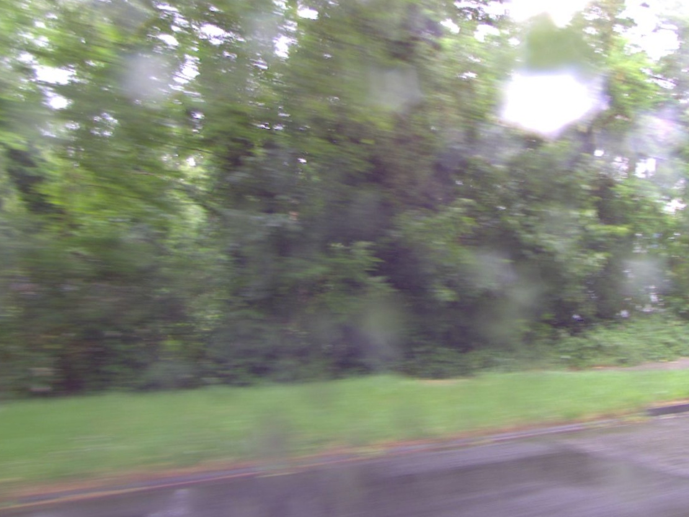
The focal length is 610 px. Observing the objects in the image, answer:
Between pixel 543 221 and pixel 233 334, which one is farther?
pixel 543 221

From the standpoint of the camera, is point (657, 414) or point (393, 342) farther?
point (393, 342)

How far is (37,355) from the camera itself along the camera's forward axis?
1151 cm

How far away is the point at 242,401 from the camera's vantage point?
273 inches

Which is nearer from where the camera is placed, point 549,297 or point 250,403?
point 250,403

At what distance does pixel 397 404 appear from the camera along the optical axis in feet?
22.2

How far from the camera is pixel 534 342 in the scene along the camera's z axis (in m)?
15.0

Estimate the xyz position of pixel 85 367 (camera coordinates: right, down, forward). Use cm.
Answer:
(-542, 220, 1295)

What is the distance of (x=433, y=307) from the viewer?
15.2 m

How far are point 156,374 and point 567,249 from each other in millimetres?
9408

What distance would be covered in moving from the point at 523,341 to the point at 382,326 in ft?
13.1

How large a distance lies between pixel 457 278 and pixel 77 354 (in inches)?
339

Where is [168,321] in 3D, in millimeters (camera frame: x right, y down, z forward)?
(-4014, 1405, 14094)

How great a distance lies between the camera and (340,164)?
45.5ft

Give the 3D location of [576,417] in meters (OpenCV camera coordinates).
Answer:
(2.86, 1.88, 7.29)

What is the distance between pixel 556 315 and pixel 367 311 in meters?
9.98

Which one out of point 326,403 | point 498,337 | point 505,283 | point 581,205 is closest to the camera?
point 326,403

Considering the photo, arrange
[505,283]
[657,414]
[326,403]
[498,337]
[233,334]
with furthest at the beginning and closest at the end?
[498,337]
[505,283]
[233,334]
[657,414]
[326,403]

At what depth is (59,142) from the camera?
1305 centimetres

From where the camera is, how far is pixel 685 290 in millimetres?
19555

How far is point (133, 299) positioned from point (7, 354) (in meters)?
2.52

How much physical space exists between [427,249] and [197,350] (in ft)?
22.2

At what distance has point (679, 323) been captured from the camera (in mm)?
17840
